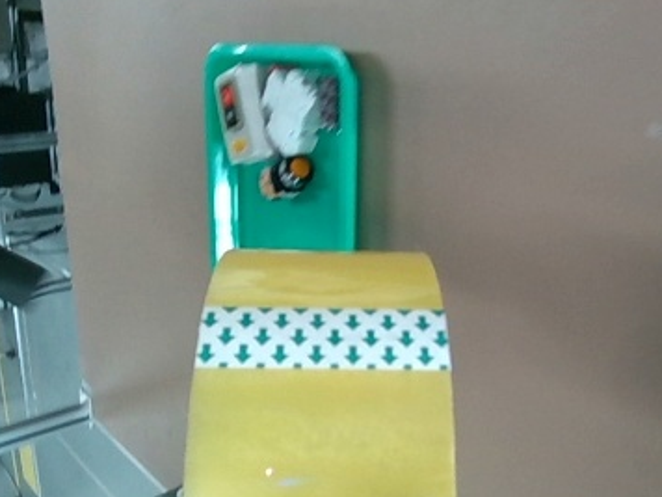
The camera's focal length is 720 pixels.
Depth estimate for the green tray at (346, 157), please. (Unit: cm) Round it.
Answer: 73 cm
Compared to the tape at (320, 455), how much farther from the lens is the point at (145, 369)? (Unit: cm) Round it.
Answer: 113 cm
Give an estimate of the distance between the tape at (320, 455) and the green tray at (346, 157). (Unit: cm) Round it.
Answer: 61 cm
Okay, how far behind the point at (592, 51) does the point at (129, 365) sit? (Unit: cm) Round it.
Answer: 80 cm
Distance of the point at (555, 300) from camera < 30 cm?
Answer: No
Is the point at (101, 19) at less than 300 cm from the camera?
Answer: Yes
